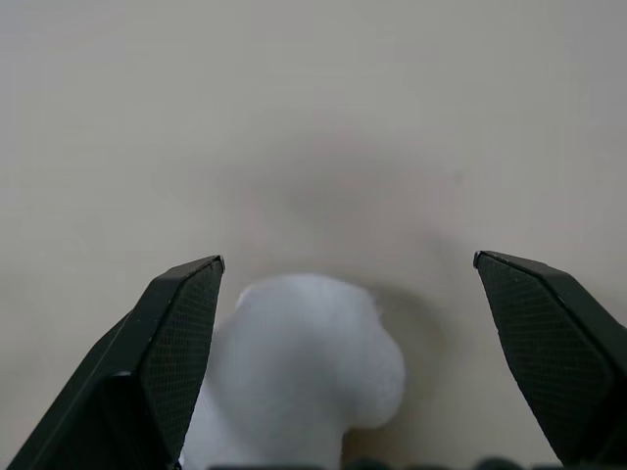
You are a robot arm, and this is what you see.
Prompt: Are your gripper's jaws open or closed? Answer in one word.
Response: Open

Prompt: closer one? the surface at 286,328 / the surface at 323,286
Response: surface at 286,328

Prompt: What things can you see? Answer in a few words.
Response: A white rounded object, two dark gripper fingers, a pale surface

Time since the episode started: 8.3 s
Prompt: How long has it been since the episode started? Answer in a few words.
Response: 8.3 seconds

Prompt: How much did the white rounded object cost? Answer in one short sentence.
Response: I can't tell its price from the photo.

